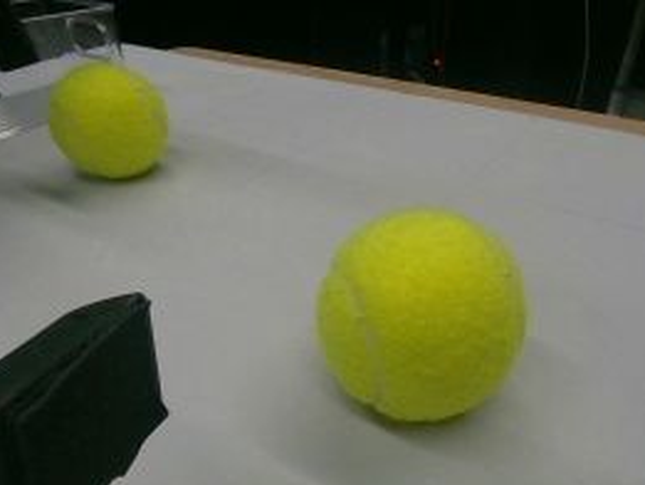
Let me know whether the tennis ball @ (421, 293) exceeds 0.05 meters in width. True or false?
True
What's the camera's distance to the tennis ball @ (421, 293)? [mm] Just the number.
141
